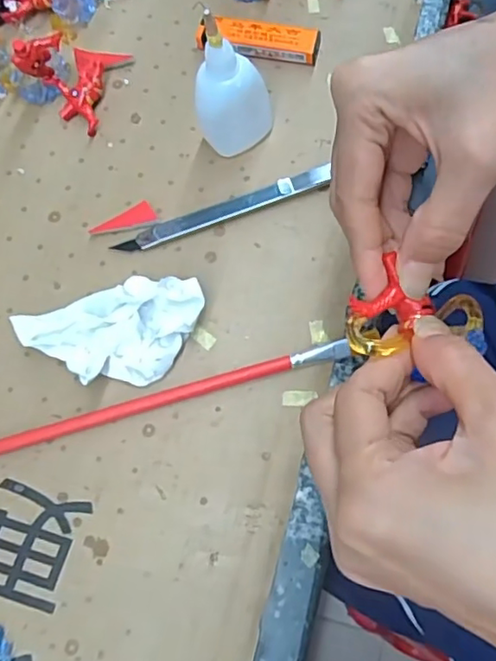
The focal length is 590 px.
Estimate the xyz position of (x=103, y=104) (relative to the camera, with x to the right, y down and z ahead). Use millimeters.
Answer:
(-93, -148, 377)

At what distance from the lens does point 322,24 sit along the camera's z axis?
378 mm

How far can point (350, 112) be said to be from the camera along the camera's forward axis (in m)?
0.196

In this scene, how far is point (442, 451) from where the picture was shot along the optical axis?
18.3 centimetres

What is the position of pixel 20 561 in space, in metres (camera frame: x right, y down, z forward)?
(-0.108, 0.108, 0.317)

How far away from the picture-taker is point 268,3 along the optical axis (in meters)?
0.383

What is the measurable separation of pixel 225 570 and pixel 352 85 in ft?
0.761

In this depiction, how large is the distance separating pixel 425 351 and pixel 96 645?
212 mm

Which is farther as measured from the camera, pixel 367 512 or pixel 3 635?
pixel 3 635

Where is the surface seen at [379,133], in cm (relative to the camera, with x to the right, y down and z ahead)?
(4.7, -7.0, 19.8)

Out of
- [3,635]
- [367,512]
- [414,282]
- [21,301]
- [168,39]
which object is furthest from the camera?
[168,39]

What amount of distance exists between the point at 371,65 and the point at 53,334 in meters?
0.224

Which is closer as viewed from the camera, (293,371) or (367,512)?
(367,512)

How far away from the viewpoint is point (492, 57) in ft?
0.596

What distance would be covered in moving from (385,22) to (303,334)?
0.752 feet

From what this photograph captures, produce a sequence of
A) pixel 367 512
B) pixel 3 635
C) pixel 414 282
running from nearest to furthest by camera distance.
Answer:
pixel 367 512 < pixel 414 282 < pixel 3 635

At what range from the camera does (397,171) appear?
0.794 feet

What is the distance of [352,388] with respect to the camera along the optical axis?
0.204 meters

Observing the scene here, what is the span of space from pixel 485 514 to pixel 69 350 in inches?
8.88

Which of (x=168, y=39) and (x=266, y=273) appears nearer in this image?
(x=266, y=273)

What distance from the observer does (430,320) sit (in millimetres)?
215

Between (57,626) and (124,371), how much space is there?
11.9 centimetres

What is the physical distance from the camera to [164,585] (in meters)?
0.306
